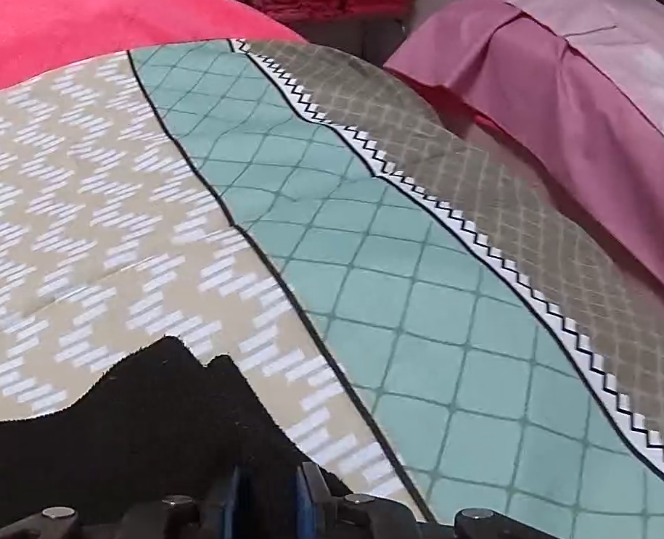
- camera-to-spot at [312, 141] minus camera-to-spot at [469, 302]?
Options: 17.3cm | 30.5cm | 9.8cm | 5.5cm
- 9.8cm
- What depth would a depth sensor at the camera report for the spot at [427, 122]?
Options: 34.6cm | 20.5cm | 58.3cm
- 34.6cm
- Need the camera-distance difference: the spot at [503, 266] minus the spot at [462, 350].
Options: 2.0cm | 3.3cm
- 3.3cm
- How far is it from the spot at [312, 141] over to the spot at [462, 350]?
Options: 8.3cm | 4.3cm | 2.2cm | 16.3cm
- 16.3cm
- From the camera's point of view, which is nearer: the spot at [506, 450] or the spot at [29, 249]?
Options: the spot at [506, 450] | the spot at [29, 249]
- the spot at [506, 450]
